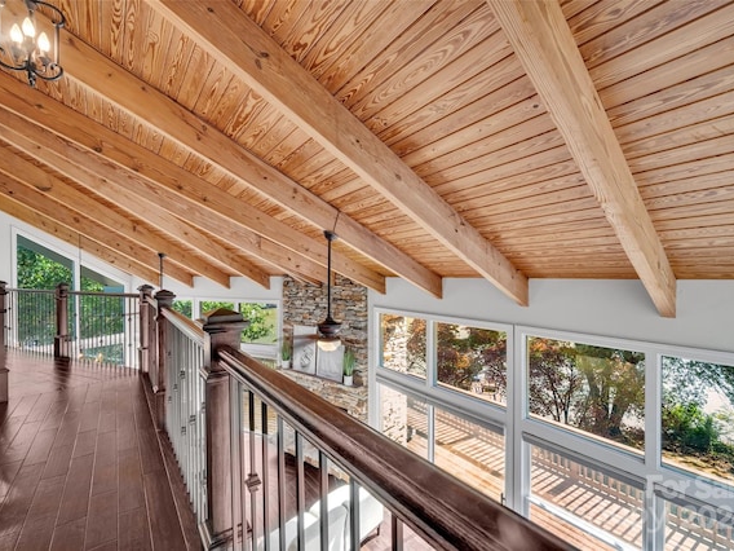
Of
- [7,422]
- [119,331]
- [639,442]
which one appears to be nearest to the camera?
[7,422]

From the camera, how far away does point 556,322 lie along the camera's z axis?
14.5 ft

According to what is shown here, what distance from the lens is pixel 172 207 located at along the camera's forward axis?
5.21m

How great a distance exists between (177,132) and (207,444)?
2.56 meters

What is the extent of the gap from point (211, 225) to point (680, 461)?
19.1ft

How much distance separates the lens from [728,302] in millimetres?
3249

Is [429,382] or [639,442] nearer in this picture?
[639,442]

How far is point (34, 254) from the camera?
29.3ft

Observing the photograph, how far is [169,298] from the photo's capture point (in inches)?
113

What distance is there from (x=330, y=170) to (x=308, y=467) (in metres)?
5.08

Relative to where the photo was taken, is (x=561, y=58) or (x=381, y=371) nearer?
(x=561, y=58)

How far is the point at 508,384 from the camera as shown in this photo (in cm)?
489

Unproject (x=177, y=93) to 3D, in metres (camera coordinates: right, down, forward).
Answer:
(-1.49, -1.43, 3.11)

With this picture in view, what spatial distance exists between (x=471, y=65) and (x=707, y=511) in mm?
4218

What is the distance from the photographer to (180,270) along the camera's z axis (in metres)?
9.23

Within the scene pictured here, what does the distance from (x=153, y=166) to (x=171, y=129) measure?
4.58ft

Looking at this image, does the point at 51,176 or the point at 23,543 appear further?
the point at 51,176

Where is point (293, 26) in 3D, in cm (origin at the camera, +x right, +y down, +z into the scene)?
(-42, -142, 226)

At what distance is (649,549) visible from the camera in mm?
3766

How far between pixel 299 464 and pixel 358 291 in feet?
19.7

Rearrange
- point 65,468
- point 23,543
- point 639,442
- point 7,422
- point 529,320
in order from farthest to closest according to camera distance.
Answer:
point 529,320, point 639,442, point 7,422, point 65,468, point 23,543

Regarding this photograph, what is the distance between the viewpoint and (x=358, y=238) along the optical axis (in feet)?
15.5

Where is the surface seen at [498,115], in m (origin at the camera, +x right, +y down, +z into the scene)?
(0.83, -1.01, 2.51)
